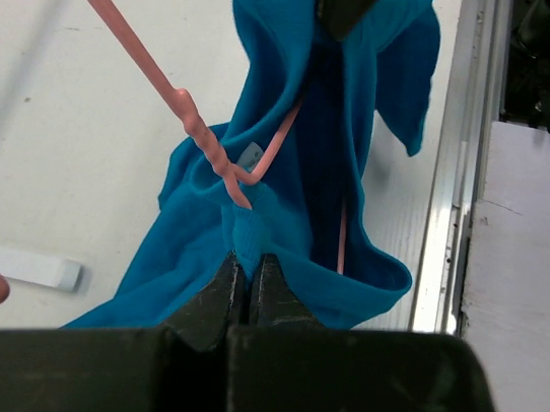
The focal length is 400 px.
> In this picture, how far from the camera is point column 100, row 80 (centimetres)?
48.6
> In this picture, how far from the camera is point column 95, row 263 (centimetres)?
40.6
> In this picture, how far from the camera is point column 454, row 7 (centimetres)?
47.6
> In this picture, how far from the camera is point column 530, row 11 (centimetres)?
40.9
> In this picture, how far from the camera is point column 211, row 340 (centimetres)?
7.1
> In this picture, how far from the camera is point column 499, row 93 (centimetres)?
43.1
